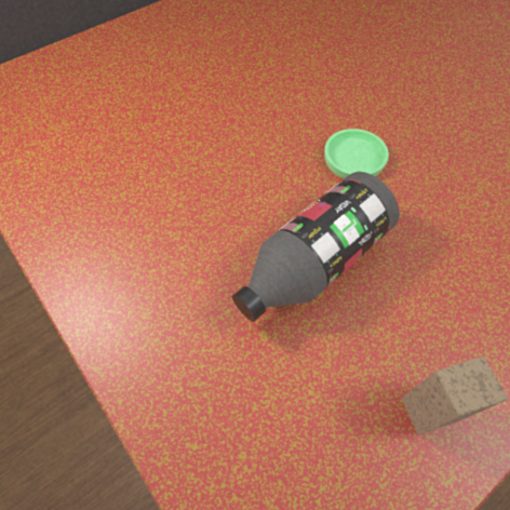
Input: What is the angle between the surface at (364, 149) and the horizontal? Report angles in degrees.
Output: 0 degrees.
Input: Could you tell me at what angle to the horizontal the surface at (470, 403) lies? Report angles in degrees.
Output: 0 degrees.
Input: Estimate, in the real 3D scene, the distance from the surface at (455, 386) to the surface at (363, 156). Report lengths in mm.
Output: 298 millimeters.
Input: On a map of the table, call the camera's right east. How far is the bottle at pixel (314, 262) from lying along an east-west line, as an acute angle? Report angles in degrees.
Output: 43 degrees.
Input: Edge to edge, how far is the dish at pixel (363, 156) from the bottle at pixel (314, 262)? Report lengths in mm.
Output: 35 millimeters.
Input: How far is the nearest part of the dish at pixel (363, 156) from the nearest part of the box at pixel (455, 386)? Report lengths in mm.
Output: 232 millimeters.
